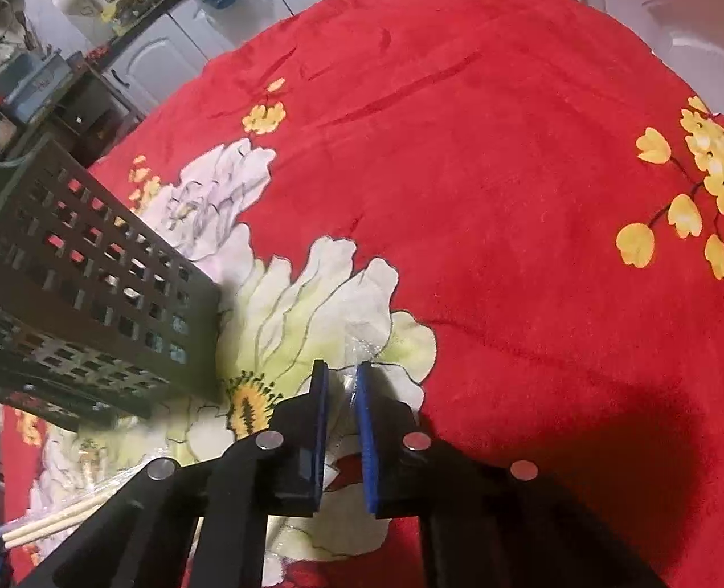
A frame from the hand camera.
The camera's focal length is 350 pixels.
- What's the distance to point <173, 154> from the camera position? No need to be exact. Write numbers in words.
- eleven inches
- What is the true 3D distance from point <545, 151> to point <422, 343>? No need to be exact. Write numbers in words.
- four inches
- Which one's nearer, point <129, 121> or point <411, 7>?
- point <411, 7>
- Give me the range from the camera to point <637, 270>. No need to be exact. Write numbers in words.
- four inches
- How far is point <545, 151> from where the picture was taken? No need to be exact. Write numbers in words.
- five inches
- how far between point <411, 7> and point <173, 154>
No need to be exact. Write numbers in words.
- ten inches
